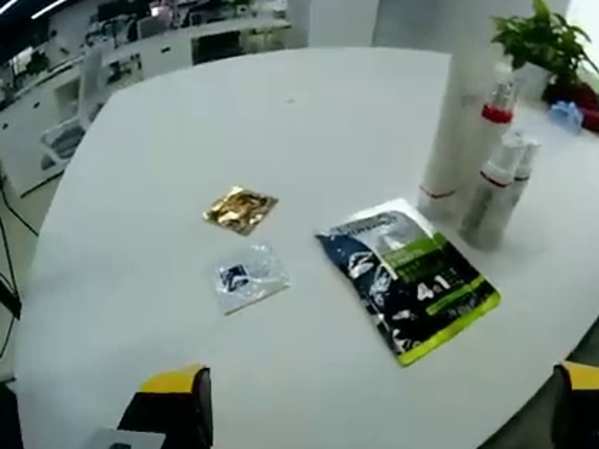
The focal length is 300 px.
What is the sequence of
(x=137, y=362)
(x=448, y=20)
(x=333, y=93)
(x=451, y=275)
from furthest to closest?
(x=448, y=20) → (x=333, y=93) → (x=451, y=275) → (x=137, y=362)

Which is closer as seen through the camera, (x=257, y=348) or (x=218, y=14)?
(x=257, y=348)

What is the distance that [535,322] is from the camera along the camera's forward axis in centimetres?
20.1

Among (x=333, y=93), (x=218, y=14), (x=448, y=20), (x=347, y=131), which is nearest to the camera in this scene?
(x=347, y=131)

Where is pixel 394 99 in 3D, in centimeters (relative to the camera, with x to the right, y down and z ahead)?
(19.1, -27.3, 58.6)

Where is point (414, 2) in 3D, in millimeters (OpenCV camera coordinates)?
(1005, -2351, 2346)

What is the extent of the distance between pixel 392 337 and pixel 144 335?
209mm

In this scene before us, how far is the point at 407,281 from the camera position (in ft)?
0.802

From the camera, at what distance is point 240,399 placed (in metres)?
0.186

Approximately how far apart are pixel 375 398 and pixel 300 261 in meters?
0.138

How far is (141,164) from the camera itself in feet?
1.406

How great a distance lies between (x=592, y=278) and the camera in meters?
0.221

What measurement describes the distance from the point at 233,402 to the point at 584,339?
0.325 m

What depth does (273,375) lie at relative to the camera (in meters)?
0.199

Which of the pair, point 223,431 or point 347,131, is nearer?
point 223,431

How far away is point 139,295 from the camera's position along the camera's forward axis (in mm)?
255

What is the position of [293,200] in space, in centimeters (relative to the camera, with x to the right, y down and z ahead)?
(-0.8, -2.7, 34.0)

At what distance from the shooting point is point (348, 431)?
16.5 centimetres

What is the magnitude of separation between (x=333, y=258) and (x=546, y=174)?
0.418 m

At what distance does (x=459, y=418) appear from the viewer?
15.7cm

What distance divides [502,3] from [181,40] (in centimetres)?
253.7

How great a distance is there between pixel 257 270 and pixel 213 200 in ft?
0.402
